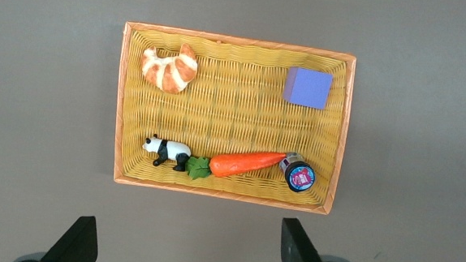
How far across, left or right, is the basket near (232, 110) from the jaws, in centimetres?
5.5 cm to the right
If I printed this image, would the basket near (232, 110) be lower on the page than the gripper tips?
no
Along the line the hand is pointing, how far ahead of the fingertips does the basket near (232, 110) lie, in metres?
0.438 m
